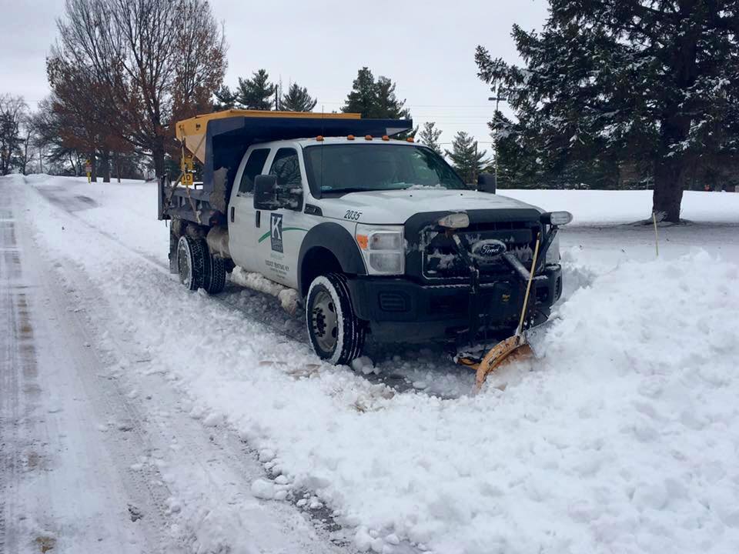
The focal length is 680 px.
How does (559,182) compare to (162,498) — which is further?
(559,182)

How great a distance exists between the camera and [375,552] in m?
3.26

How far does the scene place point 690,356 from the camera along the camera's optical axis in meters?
4.34

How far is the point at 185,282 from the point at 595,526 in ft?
25.0

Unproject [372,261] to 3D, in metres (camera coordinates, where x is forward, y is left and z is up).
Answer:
(5.41, -0.03, 0.12)

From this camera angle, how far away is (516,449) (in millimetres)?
3928

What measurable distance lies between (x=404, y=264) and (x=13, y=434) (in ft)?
9.83

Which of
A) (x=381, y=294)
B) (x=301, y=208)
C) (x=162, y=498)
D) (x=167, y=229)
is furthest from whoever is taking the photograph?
(x=167, y=229)

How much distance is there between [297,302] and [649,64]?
9.76 meters

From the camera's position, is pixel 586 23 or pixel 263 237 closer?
pixel 263 237

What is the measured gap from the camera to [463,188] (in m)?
7.21

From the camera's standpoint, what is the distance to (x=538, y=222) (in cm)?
575

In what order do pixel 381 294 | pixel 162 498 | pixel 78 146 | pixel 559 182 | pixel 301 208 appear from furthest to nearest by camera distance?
pixel 559 182
pixel 78 146
pixel 301 208
pixel 381 294
pixel 162 498

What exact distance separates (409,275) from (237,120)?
3288 mm

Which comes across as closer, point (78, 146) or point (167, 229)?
point (167, 229)

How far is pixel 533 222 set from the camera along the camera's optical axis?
5727 millimetres

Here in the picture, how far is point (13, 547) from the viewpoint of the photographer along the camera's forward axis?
3.25m

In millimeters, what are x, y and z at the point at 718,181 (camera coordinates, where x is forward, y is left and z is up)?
(16969, -8678, 2363)

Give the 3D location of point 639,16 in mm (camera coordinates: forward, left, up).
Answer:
(14578, -5762, 5565)

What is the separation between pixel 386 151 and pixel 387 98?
34.3 meters

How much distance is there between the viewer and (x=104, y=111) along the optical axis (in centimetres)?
3181

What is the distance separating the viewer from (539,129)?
48.0 ft

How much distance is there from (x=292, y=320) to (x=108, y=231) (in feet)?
36.4
